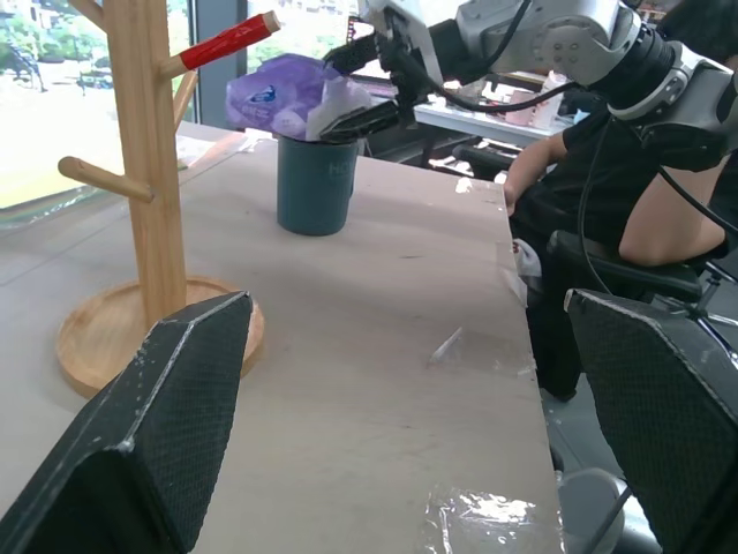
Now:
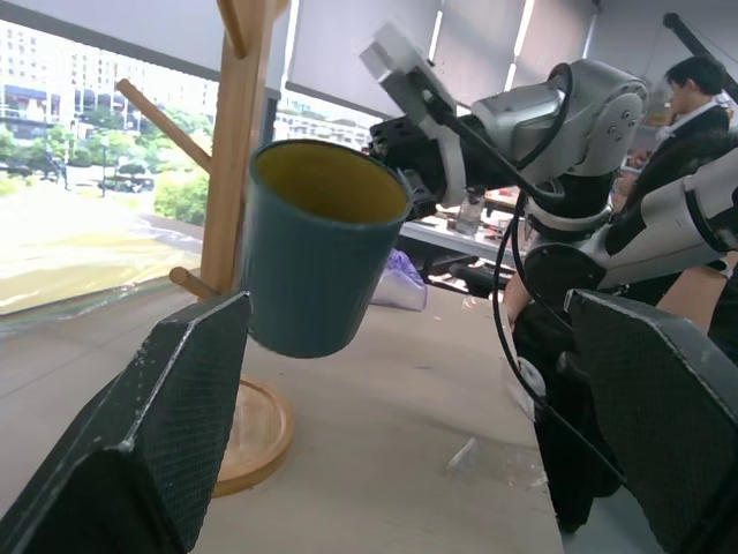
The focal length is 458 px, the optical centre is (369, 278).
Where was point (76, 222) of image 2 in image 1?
[34, 123]
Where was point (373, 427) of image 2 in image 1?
[351, 322]
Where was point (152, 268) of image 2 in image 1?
hidden
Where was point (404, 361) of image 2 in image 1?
[391, 252]
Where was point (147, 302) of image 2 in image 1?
[114, 206]
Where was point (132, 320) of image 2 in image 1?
[98, 226]
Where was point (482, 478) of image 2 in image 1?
[466, 369]
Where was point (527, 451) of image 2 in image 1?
[517, 339]
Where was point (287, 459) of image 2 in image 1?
[257, 361]
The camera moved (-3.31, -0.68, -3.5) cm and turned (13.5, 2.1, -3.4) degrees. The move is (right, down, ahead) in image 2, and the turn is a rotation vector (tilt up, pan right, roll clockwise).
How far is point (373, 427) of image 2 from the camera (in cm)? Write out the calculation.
In image 1: (351, 322)
Lens distortion: small
Without the rotation = (351, 322) rotated by (-13.5, -2.1, 3.4) degrees = (327, 434)
Shift in x = 327 − 373 = -46 px
Pixels from centre = 327 − 369 = -42 px
Depth = (focal length × move right − pixels from centre × move ahead) ÷ shift = (458 × (-3.31) − (-42) × (-3.5)) ÷ (-46) = (-1515.98 − 147) ÷ (-46) = -1662.98 ÷ (-46) = 36.2 cm
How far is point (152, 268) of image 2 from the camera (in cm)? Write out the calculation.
In image 1: hidden, so can't triangulate
Depth by eye ≈ 53.8 cm
